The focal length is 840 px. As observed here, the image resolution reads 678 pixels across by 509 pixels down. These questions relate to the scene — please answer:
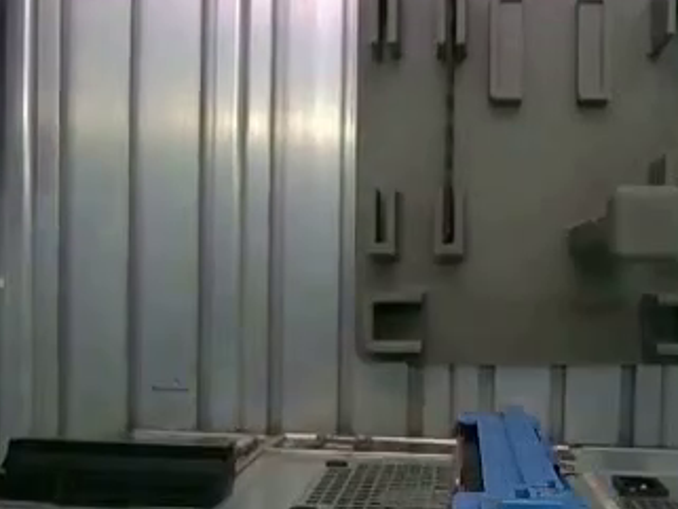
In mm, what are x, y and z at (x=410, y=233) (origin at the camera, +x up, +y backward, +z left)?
(11, -464, -40)

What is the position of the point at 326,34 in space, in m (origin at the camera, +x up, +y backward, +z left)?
(0.123, -0.484, 0.005)

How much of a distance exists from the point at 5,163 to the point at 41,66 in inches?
2.30

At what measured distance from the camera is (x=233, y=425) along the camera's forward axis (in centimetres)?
48.6

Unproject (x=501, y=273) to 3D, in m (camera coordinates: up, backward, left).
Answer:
(-0.010, -0.457, -0.090)

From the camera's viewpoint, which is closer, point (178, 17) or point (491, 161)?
point (491, 161)

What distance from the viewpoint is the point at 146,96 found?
0.498m

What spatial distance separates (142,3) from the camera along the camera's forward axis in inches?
19.76

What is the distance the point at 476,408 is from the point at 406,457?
56 mm

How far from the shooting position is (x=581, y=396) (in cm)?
45.5

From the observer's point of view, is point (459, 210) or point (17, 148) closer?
point (459, 210)

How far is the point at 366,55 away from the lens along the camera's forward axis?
0.471 m

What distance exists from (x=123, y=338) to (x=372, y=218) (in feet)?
0.534

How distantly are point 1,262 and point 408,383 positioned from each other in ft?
0.795

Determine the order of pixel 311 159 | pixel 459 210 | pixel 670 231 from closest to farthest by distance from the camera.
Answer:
pixel 670 231 < pixel 459 210 < pixel 311 159

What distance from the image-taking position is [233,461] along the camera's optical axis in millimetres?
352

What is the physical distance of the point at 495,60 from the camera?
450mm

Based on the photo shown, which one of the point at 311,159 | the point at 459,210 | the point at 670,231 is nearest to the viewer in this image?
the point at 670,231

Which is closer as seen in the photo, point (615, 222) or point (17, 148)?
point (615, 222)

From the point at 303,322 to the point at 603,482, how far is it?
0.192m

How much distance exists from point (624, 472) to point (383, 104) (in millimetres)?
241

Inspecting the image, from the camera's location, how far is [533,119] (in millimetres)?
455

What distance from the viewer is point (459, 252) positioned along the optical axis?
43.7cm
